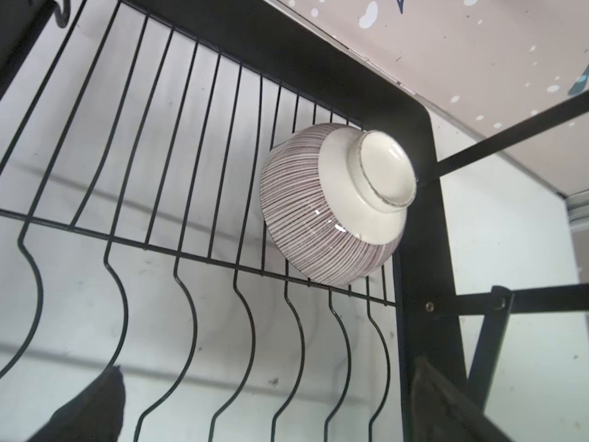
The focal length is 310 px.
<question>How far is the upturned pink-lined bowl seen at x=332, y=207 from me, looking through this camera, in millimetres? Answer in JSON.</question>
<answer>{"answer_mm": 201}</answer>
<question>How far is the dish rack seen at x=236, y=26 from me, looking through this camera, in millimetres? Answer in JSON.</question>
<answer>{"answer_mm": 235}</answer>
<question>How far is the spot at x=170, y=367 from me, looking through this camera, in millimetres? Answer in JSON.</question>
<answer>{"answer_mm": 184}</answer>
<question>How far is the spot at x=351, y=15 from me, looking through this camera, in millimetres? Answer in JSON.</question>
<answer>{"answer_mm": 366}</answer>
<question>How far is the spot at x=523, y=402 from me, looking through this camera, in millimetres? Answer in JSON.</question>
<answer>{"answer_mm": 327}</answer>
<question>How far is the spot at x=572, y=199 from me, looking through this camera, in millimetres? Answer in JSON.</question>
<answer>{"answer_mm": 528}</answer>
